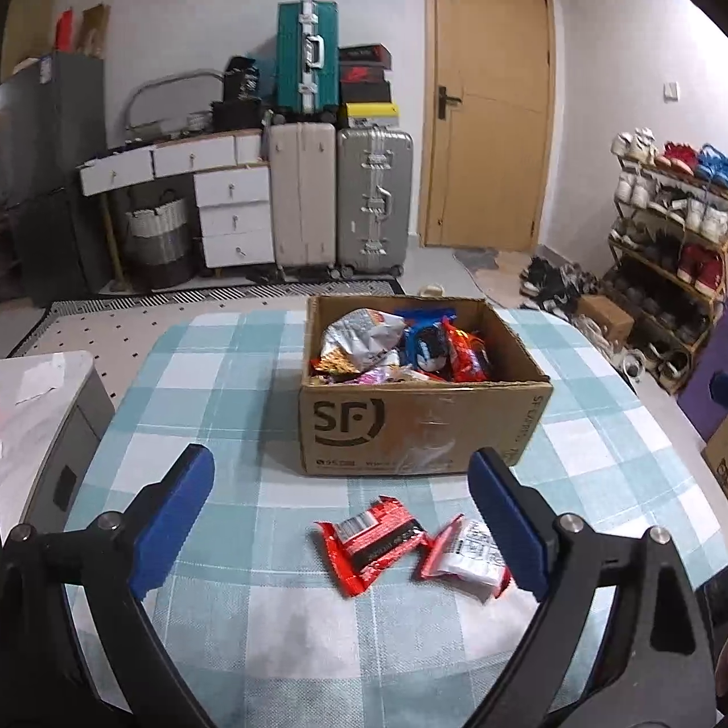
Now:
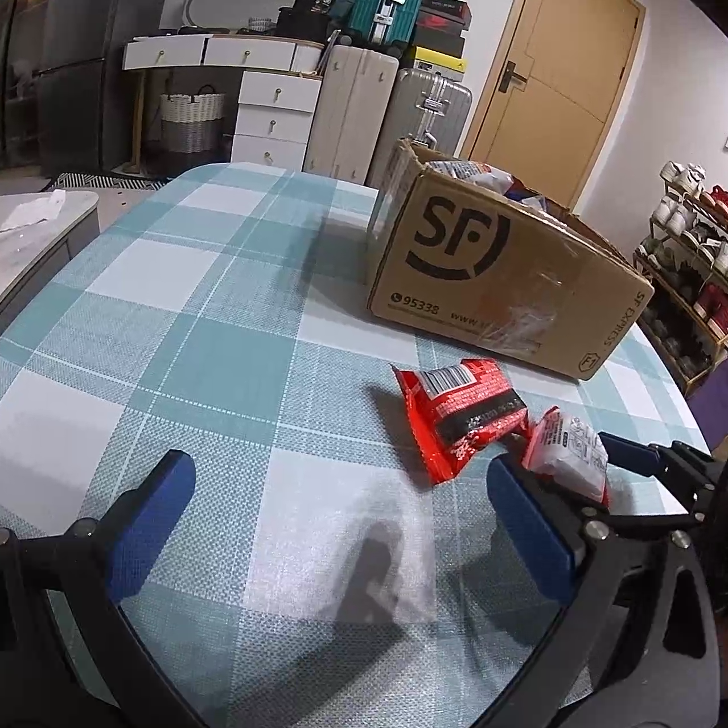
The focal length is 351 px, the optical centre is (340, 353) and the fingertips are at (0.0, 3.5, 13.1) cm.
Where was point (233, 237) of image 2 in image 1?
[204, 417]
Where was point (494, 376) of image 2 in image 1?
[394, 514]
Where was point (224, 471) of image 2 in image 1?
[224, 604]
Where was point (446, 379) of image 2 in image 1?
[353, 527]
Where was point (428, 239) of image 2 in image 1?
[325, 427]
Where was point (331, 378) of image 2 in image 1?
[283, 533]
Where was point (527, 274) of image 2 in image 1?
[414, 426]
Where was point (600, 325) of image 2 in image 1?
[503, 432]
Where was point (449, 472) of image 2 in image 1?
[361, 589]
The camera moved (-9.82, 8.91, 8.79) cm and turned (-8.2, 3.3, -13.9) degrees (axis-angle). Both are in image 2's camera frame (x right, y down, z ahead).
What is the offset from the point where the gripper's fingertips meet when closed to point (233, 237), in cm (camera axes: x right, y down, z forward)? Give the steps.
In image 1: (204, 417)
Lens distortion: too large to triangulate
Estimated depth ≈ 32.0 cm
Right of the camera ≈ -10.5 cm
Down from the camera ≈ -11.4 cm
Offset = (right, down, depth) − fingertips = (-10.5, -11.4, 32.0) − (0.0, 3.5, 13.1) = (-10.5, -14.9, 18.9) cm
If I closed now, would that point be between the fingertips? no
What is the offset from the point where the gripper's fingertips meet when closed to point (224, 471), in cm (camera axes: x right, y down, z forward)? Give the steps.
In image 1: (224, 604)
Lens distortion: too large to triangulate
Estimated depth ≈ 16.0 cm
Right of the camera ≈ -5.7 cm
Down from the camera ≈ 5.8 cm
Offset = (right, down, depth) − fingertips = (-5.7, 5.8, 16.0) − (0.0, 3.5, 13.1) = (-5.7, 2.3, 2.9) cm
If I closed now, would that point be between the fingertips? no
